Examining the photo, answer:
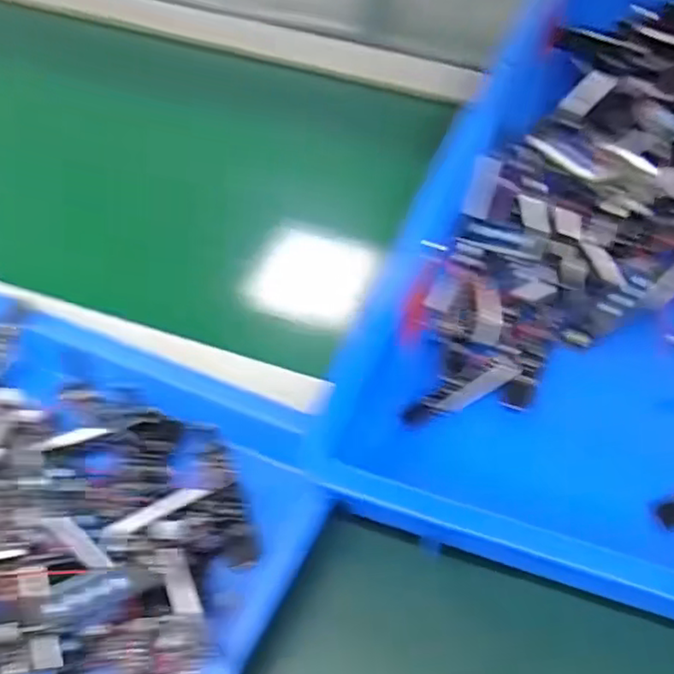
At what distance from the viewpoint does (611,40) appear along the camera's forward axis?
0.56 metres

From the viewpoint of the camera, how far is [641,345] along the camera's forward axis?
1.301 feet

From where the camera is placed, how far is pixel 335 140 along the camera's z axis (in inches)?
44.94

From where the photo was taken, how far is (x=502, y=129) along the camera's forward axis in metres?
0.46

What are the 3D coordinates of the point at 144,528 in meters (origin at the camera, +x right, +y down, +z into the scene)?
(-0.088, 0.093, 0.302)

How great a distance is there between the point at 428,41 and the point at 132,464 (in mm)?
598

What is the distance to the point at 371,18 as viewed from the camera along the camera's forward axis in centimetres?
80.6

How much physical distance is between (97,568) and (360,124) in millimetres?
919

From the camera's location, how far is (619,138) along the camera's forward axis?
470 mm

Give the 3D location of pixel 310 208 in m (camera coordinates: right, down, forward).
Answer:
(-0.032, -0.195, 1.203)

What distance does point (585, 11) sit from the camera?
0.65m

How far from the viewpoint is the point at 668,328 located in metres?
0.40

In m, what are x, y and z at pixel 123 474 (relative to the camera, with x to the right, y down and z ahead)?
(-0.117, 0.083, 0.375)

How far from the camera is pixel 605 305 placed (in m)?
0.40
